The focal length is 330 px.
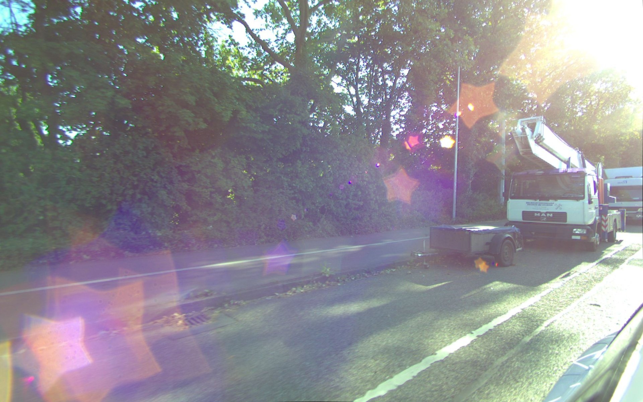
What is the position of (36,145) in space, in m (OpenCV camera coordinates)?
(-5.85, -1.03, 6.93)

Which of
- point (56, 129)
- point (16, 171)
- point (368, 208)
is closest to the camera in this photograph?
point (16, 171)

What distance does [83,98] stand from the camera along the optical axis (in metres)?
6.69

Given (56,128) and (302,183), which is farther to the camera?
(302,183)

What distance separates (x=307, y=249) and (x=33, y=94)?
7.91 metres

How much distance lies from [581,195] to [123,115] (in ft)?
40.0

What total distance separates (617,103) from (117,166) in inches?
2007

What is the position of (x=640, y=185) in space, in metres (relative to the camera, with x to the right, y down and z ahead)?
(20.08, -0.70, 20.62)

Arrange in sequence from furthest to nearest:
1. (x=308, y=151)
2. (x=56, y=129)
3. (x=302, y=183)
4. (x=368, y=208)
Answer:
(x=368, y=208) > (x=308, y=151) > (x=302, y=183) > (x=56, y=129)

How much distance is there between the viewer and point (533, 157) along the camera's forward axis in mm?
9720

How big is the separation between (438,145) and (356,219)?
46.1ft

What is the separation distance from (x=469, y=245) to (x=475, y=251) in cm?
17

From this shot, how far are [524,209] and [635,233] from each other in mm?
8249

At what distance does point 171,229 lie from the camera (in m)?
7.80

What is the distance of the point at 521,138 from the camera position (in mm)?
9039

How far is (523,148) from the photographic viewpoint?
914 cm

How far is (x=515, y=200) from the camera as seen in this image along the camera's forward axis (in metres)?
10.8

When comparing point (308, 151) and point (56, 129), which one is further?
point (308, 151)

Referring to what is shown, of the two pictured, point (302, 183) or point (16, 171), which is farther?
point (302, 183)

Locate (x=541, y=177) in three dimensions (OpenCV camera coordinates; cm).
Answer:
(771, -65, 1144)

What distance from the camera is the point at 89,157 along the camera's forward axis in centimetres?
808

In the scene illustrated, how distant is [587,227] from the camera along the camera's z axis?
31.0 ft

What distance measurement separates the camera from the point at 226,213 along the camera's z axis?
29.8 ft
